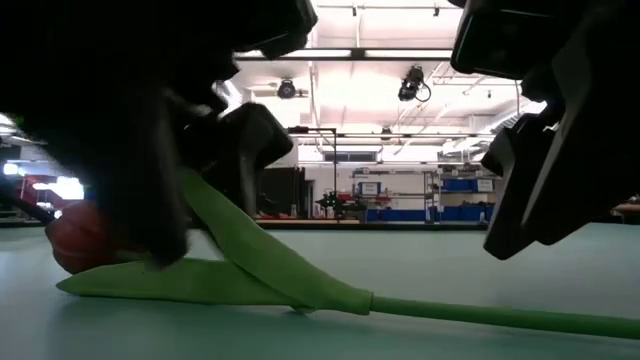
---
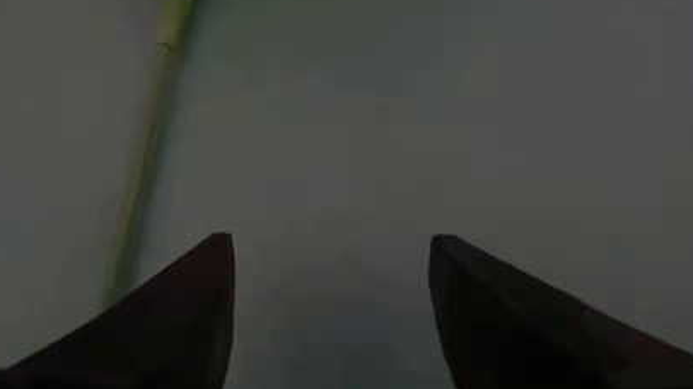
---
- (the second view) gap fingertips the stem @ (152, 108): 7.2 centimeters
